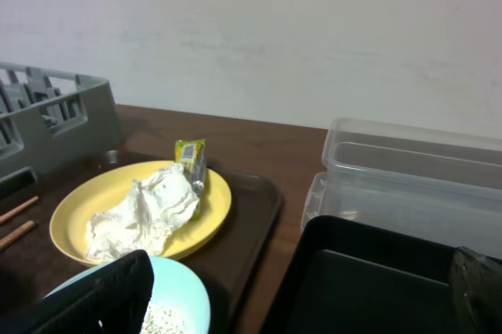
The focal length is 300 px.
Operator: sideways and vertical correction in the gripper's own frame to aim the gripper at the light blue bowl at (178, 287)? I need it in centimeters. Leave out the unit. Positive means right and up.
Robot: [-9.2, -11.5]
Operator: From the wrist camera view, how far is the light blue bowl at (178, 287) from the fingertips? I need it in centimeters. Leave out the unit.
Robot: 18.0
